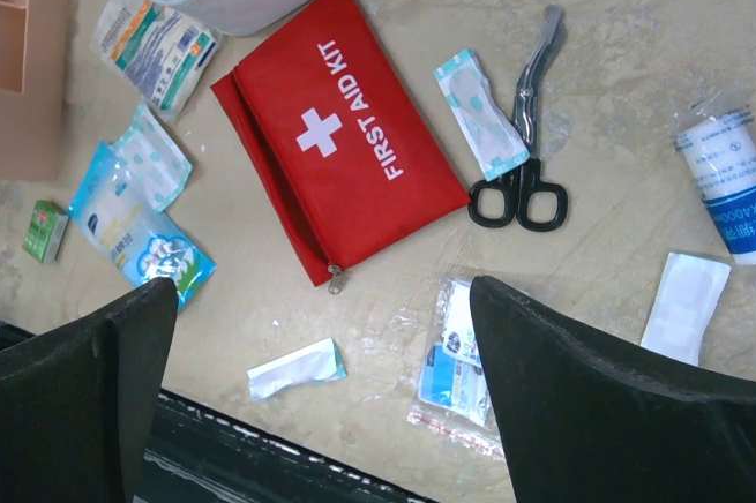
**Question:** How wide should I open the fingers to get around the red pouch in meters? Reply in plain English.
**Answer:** I'd estimate 0.125 m.

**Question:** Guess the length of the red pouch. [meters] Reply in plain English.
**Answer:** Somewhere around 0.181 m.

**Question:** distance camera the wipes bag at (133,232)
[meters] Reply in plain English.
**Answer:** It's 0.460 m away.

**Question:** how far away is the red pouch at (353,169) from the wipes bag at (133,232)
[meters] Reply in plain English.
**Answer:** It comes to 0.224 m.

